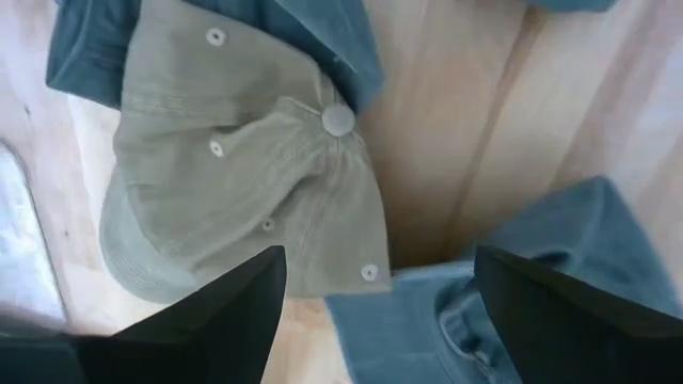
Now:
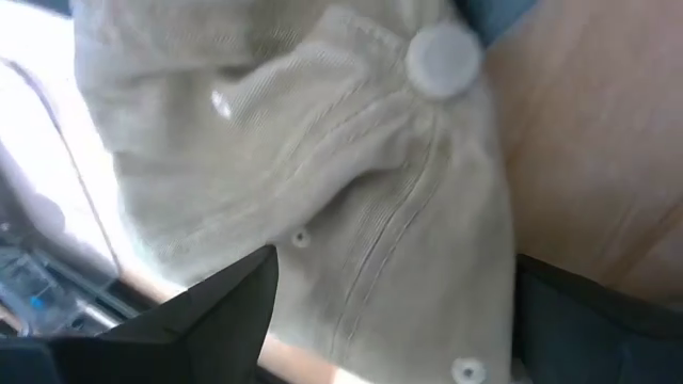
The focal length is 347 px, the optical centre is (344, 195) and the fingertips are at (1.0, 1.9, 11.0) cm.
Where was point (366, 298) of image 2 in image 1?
[313, 244]
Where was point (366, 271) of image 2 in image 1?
[312, 230]
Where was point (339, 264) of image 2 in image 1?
[295, 230]
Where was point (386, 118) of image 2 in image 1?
[314, 148]
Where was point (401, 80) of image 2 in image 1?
[321, 129]
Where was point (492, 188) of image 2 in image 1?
[368, 178]
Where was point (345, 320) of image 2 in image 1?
[302, 258]
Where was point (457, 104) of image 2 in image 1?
[347, 138]
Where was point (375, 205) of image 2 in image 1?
[315, 192]
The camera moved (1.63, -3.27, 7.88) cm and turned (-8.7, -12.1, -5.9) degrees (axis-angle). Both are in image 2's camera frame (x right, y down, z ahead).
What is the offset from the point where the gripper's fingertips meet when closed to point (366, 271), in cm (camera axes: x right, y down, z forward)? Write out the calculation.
Match in image 1: (312, 230)
Lens distortion: small
Corrected for the turn = (312, 230) rotated by (8.7, 12.1, 5.9) degrees = (385, 177)
Shift in y = 177 - 271 = -94 px
Pixels from centre = 177 - 195 = -18 px
Depth = (focal length × move down - pixels from centre × move ahead) / shift = (347 × (-3.27) - (-18) × 7.88) / (-94) = (-1134.69 - (-141.84)) / (-94) = -992.85 / (-94) = 10.6 cm
Right of the camera = (x - centre x) × depth / focal length = (366 - 344) × 10.6 / 347 = 0.7 cm
Down from the camera = (y - centre y) × depth / focal length = (271 - 195) × 10.6 / 347 = 2.3 cm
Offset = (right, down, depth) - fingertips = (0.7, 2.3, 10.6) - (1.0, 1.9, 11.0) = (-0.3, 0.4, -0.4) cm
Would the fingertips close on that exact spot? yes
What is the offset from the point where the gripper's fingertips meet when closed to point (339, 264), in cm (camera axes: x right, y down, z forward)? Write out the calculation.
Match in image 1: (295, 230)
Lens distortion: small
Corrected for the turn = (295, 230) rotated by (8.7, 12.1, 5.9) degrees = (368, 176)
Shift in y = 176 - 264 = -88 px
Pixels from centre = 176 - 195 = -19 px
Depth = (focal length × move down - pixels from centre × move ahead) / shift = (347 × (-3.27) - (-19) × 7.88) / (-88) = (-1134.69 - (-149.72)) / (-88) = -984.97 / (-88) = 11.2 cm
Right of the camera = (x - centre x) × depth / focal length = (339 - 344) × 11.2 / 347 = -0.2 cm
Down from the camera = (y - centre y) × depth / focal length = (264 - 195) × 11.2 / 347 = 2.2 cm
Offset = (right, down, depth) - fingertips = (-0.2, 2.2, 11.2) - (1.0, 1.9, 11.0) = (-1.2, 0.3, 0.2) cm
Would the fingertips close on that exact spot? yes
